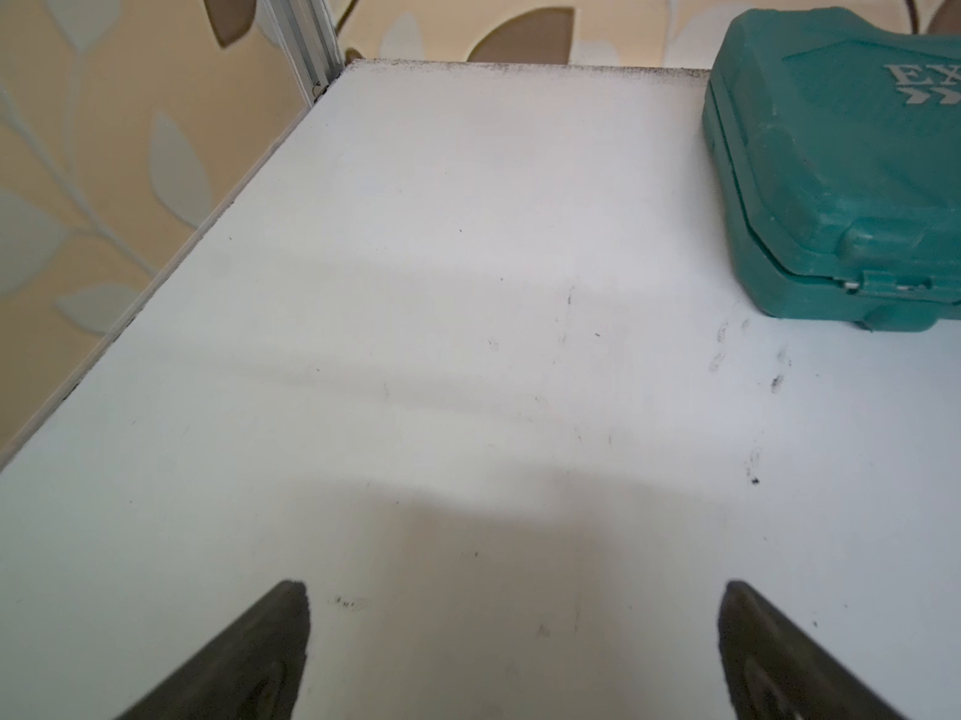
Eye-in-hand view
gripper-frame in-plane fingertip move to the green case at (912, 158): right by 152 mm / up by 83 mm
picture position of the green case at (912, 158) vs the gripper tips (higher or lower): higher
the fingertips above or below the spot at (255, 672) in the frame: above
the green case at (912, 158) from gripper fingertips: 206 mm
